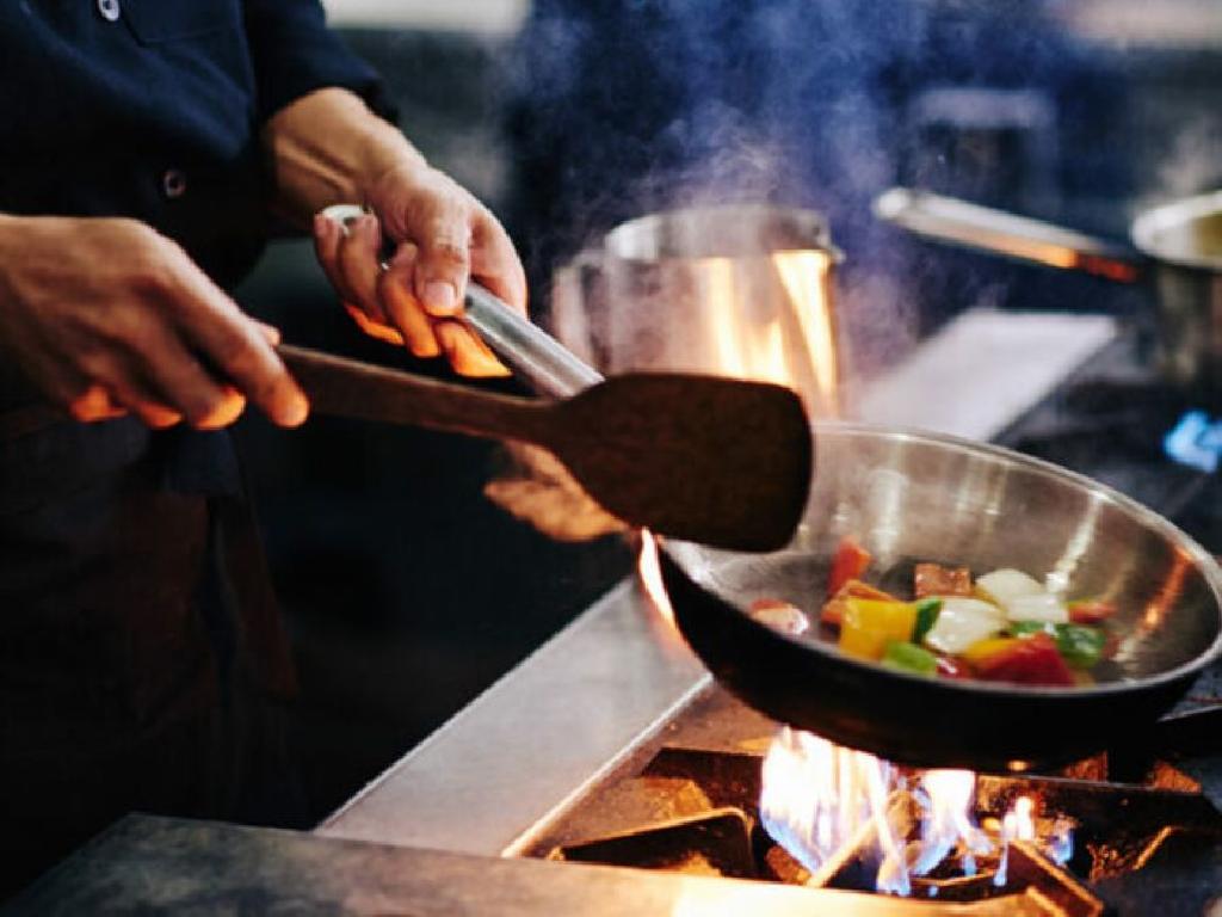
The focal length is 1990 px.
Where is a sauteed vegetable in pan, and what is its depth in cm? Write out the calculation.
Pixel: (957, 623)
Edges: (752, 604), (1116, 644)
Apparent span = sqrt((1116 - 752)^2 + (644 - 604)^2) = 366 px
True span: about 18.9 cm
Depth = focal length * true span / apparent span = 1990 * 18.9 / 366 = 102.8 cm
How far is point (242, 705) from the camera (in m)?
1.424
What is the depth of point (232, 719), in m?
1.413
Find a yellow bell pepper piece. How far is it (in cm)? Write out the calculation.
Pixel: (875, 626)
Edges: (840, 638), (915, 613)
Apparent span = sqrt((915 - 840)^2 + (638 - 613)^2) = 79 px
True span: about 4.1 cm
Depth = focal length * true span / apparent span = 1990 * 4.1 / 79 = 103.3 cm
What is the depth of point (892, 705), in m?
0.897
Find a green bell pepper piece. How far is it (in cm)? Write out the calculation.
Pixel: (1068, 640)
Edges: (1012, 623), (1103, 651)
Apparent span = sqrt((1103 - 1012)^2 + (651 - 623)^2) = 95 px
True span: about 4.8 cm
Depth = focal length * true span / apparent span = 1990 * 4.8 / 95 = 100.5 cm
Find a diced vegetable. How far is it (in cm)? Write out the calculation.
Pixel: (1025, 663)
Edges: (974, 663), (1065, 663)
Apparent span = 1065 - 974 = 91 px
True span: about 4.5 cm
Depth = focal length * true span / apparent span = 1990 * 4.5 / 91 = 98.4 cm
